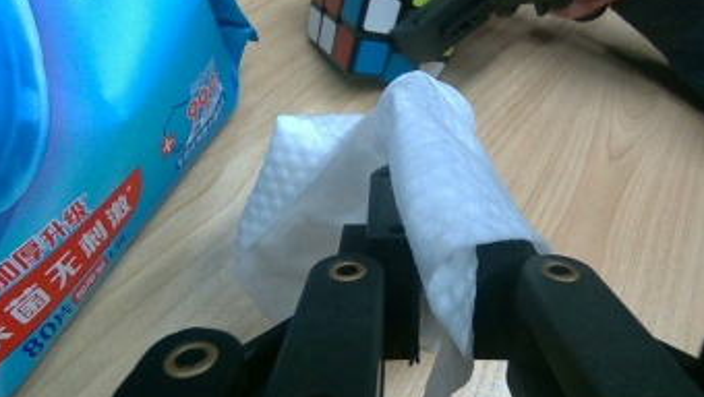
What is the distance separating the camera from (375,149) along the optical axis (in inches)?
4.06

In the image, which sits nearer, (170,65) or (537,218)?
(170,65)

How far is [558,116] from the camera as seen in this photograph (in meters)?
0.23

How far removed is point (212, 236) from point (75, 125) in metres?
0.06

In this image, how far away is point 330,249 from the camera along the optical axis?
11.1 centimetres

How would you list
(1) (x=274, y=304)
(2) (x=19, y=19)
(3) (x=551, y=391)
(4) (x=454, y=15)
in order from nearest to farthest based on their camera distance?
(3) (x=551, y=391)
(2) (x=19, y=19)
(1) (x=274, y=304)
(4) (x=454, y=15)

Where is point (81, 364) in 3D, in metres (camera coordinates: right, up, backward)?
(-0.073, -0.045, -0.129)

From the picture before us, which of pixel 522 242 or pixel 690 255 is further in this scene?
pixel 690 255

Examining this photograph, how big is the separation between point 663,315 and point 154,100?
0.20m

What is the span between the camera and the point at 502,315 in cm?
7.6

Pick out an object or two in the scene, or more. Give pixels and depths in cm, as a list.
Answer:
- wipe (433,164): 8.3 cm
- cube (365,1): 17.9 cm

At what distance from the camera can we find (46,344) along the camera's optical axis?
0.12 metres

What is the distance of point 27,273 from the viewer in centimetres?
10.6

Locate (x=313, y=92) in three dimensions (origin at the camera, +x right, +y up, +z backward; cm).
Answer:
(-1.8, 5.0, -21.2)

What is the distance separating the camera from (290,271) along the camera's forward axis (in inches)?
4.61

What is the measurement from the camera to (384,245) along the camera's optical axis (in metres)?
0.08

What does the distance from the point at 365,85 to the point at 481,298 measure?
164 millimetres

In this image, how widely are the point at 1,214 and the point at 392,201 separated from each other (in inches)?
3.13
